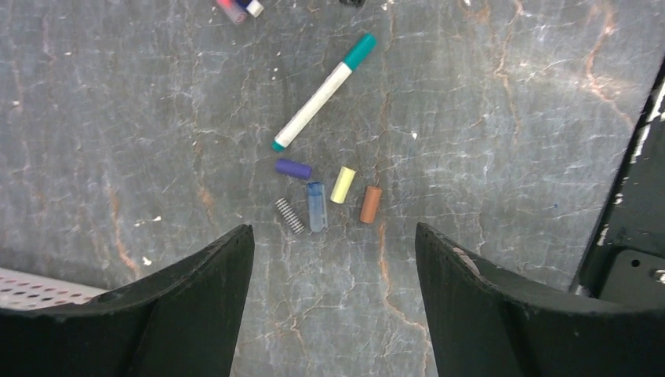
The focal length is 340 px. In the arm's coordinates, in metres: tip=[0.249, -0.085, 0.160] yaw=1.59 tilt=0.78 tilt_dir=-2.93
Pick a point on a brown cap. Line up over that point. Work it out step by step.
Brown cap: at (372, 194)
Where the gripper would land: (367, 190)
Offset right in the image ≈ 0.005 m
Offset up in the image ≈ -0.002 m
Image right, in the arm's axes = (cos(yaw), sin(yaw)) = (cos(1.59), sin(1.59)) = (-0.019, 1.000)
Image up, in the arm's axes = (-sin(yaw), cos(yaw)) = (-1.000, -0.019)
Move = offset right * image right + offset up * image up = 0.005 * (-0.019, 1.000) + (-0.002) * (-1.000, -0.019) = (0.002, 0.005) m
New position = tip + move = (0.249, -0.085) + (0.002, 0.005) = (0.251, -0.080) m
Length of the move = sqrt(0.002^2 + 0.005^2) = 0.005 m
Lined up before the move (within 0.02 m)? 0.005 < 0.02, so yes
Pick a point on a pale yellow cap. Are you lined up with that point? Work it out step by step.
Pale yellow cap: at (345, 178)
Where the gripper would land: (367, 190)
Offset right in the image ≈ -0.019 m
Offset up in the image ≈ 0.010 m
Image right, in the arm's axes = (cos(yaw), sin(yaw)) = (cos(1.59), sin(1.59)) = (-0.019, 1.000)
Image up, in the arm's axes = (-sin(yaw), cos(yaw)) = (-1.000, -0.019)
Move = offset right * image right + offset up * image up = -0.019 * (-0.019, 1.000) + 0.010 * (-1.000, -0.019) = (-0.010, -0.019) m
New position = tip + move = (0.249, -0.085) + (-0.010, -0.019) = (0.239, -0.104) m
Length of the move = sqrt((-0.010)^2 + (-0.019)^2) = 0.021 m
Lined up (within 0.02 m)? 0.021 >= 0.02, so no
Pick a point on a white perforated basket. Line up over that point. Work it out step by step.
White perforated basket: at (30, 292)
Where the gripper would land: (367, 190)
Offset right in the image ≈ -0.319 m
Offset up in the image ≈ -0.098 m
Image right, in the arm's axes = (cos(yaw), sin(yaw)) = (cos(1.59), sin(1.59)) = (-0.019, 1.000)
Image up, in the arm's axes = (-sin(yaw), cos(yaw)) = (-1.000, -0.019)
Move = offset right * image right + offset up * image up = -0.319 * (-0.019, 1.000) + (-0.098) * (-1.000, -0.019) = (0.104, -0.317) m
New position = tip + move = (0.249, -0.085) + (0.104, -0.317) = (0.353, -0.402) m
Length of the move = sqrt(0.104^2 + (-0.317)^2) = 0.334 m
Lined up before the move (within 0.02 m)? 0.334 >= 0.02, so no
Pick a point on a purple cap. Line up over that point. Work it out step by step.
Purple cap: at (287, 166)
Where the gripper would land: (367, 190)
Offset right in the image ≈ -0.070 m
Offset up in the image ≈ 0.020 m
Image right, in the arm's axes = (cos(yaw), sin(yaw)) = (cos(1.59), sin(1.59)) = (-0.019, 1.000)
Image up, in the arm's axes = (-sin(yaw), cos(yaw)) = (-1.000, -0.019)
Move = offset right * image right + offset up * image up = -0.070 * (-0.019, 1.000) + 0.020 * (-1.000, -0.019) = (-0.019, -0.070) m
New position = tip + move = (0.249, -0.085) + (-0.019, -0.070) = (0.230, -0.155) m
Length of the move = sqrt((-0.019)^2 + (-0.070)^2) = 0.073 m
Lined up before the move (within 0.02 m)? 0.073 >= 0.02, so no
